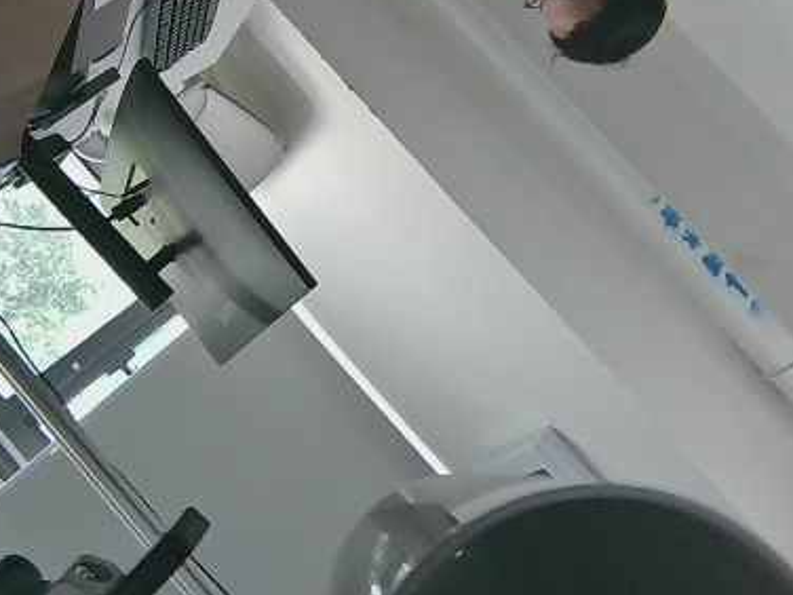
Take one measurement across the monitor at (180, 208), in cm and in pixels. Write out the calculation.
True span ≈ 31.4 cm
Endpoints: (114, 121), (267, 323)
Span in pixels = sqrt((267 - 114)^2 + (323 - 121)^2) = 253 px
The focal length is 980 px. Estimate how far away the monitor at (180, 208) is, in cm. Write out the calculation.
Distance = focal length * true span / span in pixels = 980 * 31.4 / 253 = 121.6 cm
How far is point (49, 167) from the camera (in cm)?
128.1
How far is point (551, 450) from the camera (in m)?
2.548
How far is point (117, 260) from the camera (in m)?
1.260
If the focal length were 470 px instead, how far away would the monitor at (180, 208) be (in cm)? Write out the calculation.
Distance = focal length * true span / span in pixels = 470 * 31.4 / 253 = 58.3 cm
